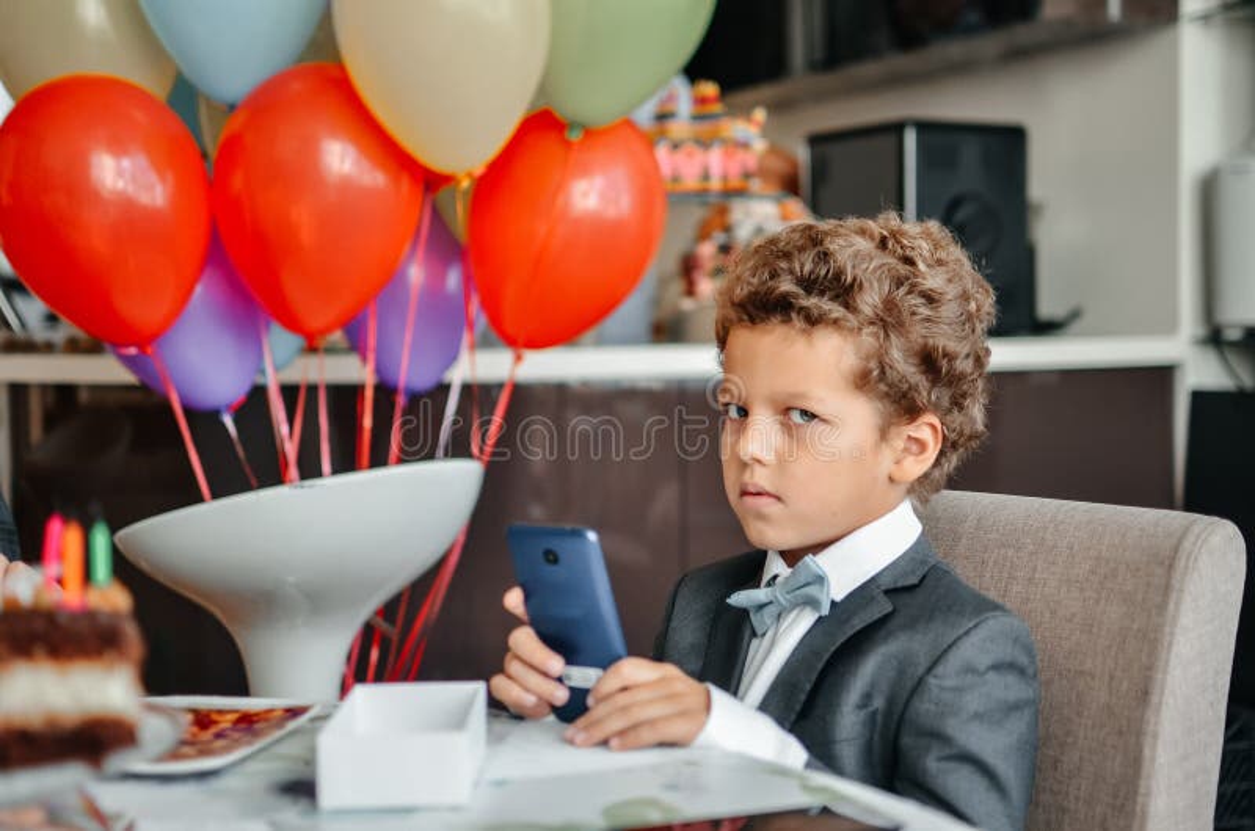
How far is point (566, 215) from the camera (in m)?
1.73
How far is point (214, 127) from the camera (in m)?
1.92
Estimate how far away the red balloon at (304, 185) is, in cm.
156.3
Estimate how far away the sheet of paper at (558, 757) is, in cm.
79.6
